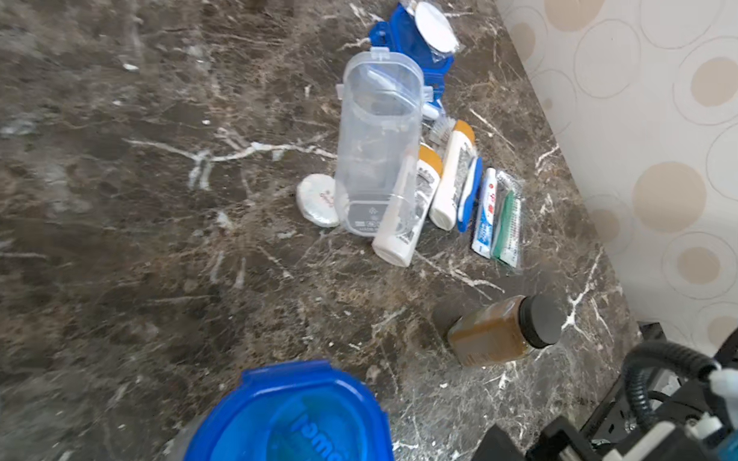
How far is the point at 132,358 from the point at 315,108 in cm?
25.0

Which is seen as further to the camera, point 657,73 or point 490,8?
point 490,8

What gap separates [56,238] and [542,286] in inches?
18.16

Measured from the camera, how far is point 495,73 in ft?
1.967

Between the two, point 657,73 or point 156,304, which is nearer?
point 156,304

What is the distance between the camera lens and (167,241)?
31.1 cm

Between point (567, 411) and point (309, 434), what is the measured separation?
1.320 feet

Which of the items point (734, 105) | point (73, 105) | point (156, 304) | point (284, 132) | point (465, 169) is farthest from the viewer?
point (734, 105)

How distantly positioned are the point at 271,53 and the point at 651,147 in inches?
21.54

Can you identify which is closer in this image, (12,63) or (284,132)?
(12,63)

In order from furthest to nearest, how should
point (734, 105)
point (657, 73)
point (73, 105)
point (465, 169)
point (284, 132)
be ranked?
1. point (657, 73)
2. point (734, 105)
3. point (465, 169)
4. point (284, 132)
5. point (73, 105)

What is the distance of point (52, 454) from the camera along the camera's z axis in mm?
244

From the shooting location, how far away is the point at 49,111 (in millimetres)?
308

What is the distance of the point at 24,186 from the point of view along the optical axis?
28.7cm

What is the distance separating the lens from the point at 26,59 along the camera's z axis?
1.033ft

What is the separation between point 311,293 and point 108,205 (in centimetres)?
14.3

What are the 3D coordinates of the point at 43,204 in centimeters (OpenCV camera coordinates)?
(-19.1, -1.2, 28.7)

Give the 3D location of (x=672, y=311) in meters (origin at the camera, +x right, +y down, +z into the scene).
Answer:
(0.508, 0.126, 0.589)

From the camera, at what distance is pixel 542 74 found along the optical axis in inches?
27.09

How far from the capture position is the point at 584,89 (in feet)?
2.092

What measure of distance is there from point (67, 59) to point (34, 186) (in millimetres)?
92

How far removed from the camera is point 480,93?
1.844 feet

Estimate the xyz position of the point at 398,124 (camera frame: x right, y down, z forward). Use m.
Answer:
(0.030, -0.087, 0.373)
